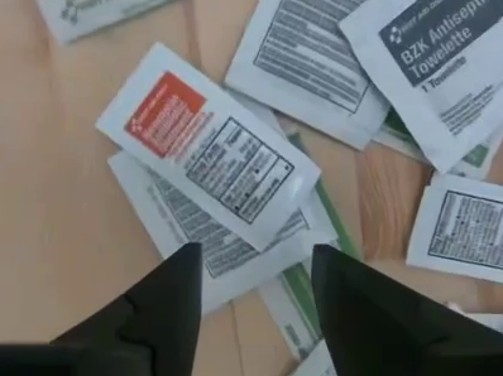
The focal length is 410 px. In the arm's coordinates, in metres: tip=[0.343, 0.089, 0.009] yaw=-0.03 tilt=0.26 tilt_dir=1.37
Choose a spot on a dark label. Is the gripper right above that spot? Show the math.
Dark label: pixel (464, 5)
Where the gripper would land: (251, 243)
Gap right in the image ≈ 0.063 m
Gap up in the image ≈ 0.072 m
Image right, in the arm's axes = (cos(yaw), sin(yaw)) = (cos(-0.03), sin(-0.03)) = (1.000, -0.030)
Image up, in the arm's axes = (-sin(yaw), cos(yaw)) = (0.030, 1.000)
Move = gap right × image right + gap up × image up = 0.063 × (1.000, -0.030) + 0.072 × (0.030, 1.000) = (0.065, 0.070) m
Goal = tip + move = (0.343, 0.089) + (0.065, 0.070) = (0.408, 0.159) m
Distance to move = √(0.065² + 0.070²) = 0.096 m
Lined up (within 0.02 m)? 0.096 ≥ 0.02, so no
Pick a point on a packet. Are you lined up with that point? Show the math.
Packet: pixel (455, 53)
Where the gripper would land: (251, 243)
Gap right in the image ≈ 0.061 m
Gap up in the image ≈ 0.058 m
Image right, in the arm's axes = (cos(yaw), sin(yaw)) = (cos(-0.03), sin(-0.03)) = (1.000, -0.030)
Image up, in the arm's axes = (-sin(yaw), cos(yaw)) = (0.030, 1.000)
Move = gap right × image right + gap up × image up = 0.061 × (1.000, -0.030) + 0.058 × (0.030, 1.000) = (0.063, 0.056) m
Goal = tip + move = (0.343, 0.089) + (0.063, 0.056) = (0.406, 0.145) m
Distance to move = √(0.063² + 0.056²) = 0.084 m
Lined up (within 0.02 m)? 0.084 ≥ 0.02, so no
